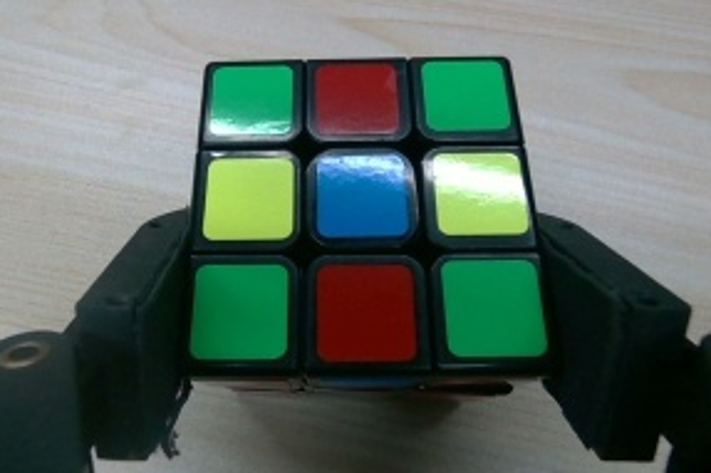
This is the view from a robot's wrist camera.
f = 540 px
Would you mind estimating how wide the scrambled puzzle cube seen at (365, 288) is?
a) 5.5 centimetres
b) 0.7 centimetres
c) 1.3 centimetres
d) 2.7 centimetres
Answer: a
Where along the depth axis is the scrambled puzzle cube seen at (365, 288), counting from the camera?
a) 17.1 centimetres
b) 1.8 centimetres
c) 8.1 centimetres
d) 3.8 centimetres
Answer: c
